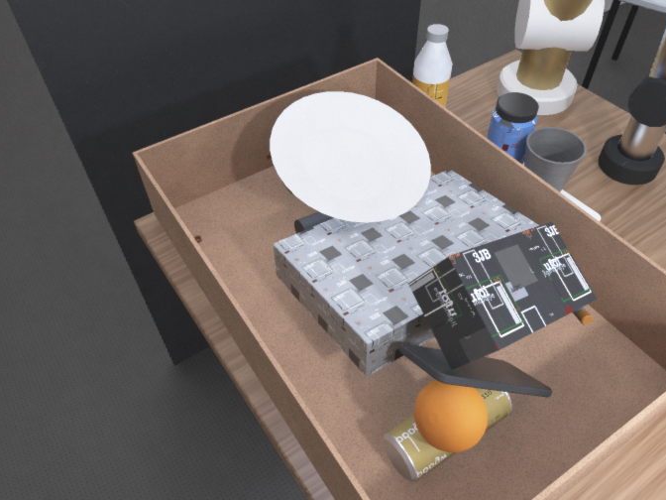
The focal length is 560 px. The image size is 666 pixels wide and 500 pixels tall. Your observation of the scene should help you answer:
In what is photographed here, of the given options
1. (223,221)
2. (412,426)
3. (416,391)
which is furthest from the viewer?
(223,221)

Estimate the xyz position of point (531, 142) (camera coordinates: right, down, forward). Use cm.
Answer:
(28.9, -15.7, 82.8)

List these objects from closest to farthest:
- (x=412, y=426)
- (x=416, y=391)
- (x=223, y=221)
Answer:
1. (x=412, y=426)
2. (x=416, y=391)
3. (x=223, y=221)

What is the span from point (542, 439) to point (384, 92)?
1.827 feet

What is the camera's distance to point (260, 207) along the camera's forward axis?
833 millimetres

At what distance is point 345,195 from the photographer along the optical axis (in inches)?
28.44

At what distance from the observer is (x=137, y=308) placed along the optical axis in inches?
69.38

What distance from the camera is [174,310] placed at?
1470 mm

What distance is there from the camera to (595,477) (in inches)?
22.82

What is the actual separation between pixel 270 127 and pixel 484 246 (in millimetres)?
432

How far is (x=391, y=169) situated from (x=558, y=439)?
1.258 ft

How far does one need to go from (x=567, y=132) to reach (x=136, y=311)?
4.539 ft

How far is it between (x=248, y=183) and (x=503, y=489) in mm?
547

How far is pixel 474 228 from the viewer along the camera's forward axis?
2.236 feet

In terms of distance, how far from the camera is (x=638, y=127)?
0.808 meters

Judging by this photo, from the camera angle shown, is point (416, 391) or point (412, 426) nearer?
point (412, 426)

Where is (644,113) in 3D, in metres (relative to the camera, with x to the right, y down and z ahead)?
(0.426, -0.187, 0.779)

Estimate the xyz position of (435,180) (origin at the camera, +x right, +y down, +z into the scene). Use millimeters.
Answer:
(138, -94, 763)

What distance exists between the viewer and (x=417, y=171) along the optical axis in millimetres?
753

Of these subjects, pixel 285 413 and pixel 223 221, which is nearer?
pixel 285 413

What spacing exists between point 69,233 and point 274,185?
1388 mm

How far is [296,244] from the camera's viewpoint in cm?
66.3

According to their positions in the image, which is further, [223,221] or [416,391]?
[223,221]
